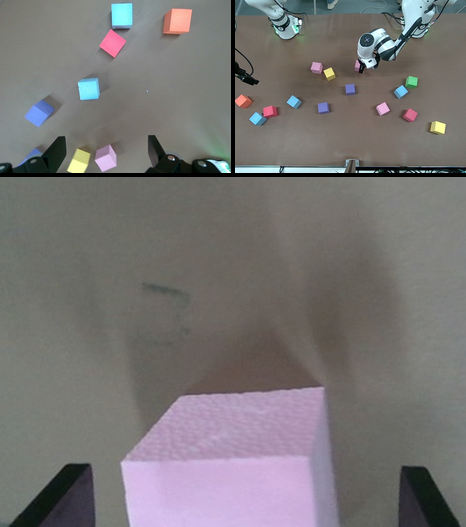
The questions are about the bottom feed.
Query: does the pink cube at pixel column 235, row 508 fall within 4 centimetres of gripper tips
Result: yes
